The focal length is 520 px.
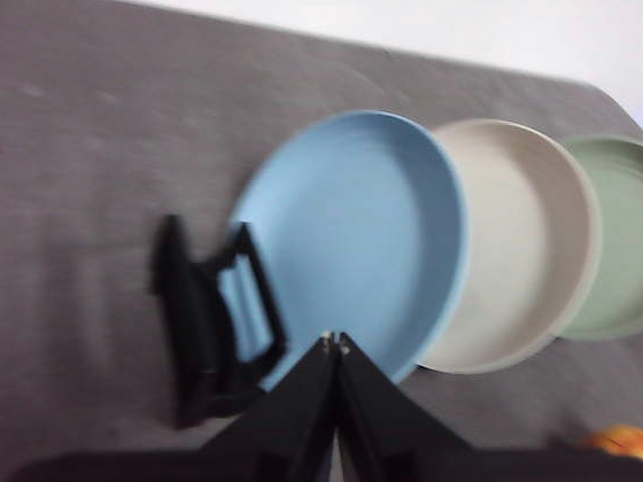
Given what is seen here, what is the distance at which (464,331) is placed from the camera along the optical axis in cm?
39.9

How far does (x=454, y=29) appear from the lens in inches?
33.92

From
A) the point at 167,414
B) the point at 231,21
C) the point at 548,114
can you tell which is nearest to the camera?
the point at 167,414

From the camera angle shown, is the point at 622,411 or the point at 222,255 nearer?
the point at 222,255

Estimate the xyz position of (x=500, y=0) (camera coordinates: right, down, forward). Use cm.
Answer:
(28.7, -38.7, 83.9)

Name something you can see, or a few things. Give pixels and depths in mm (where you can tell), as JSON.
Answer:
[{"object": "blue plate", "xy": [355, 239], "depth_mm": 369}, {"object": "cream-white plate", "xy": [524, 245], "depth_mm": 396}, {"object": "apple", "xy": [636, 449]}]

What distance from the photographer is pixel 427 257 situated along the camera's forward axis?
0.33 m

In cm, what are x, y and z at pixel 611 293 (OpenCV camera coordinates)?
(26.6, 4.8, 47.4)

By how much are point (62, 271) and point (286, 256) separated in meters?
0.16

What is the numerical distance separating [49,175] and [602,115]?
3.159 ft

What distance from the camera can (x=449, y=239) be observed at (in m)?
0.32

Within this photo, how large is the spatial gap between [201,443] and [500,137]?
0.32 m

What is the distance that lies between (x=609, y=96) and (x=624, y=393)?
2.621 feet

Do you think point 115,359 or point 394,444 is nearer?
point 394,444

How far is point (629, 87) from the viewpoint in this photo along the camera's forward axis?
43.95 inches

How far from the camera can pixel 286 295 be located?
389mm

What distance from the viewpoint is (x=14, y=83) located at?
49.6cm

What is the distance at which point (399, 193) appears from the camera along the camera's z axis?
0.36 metres
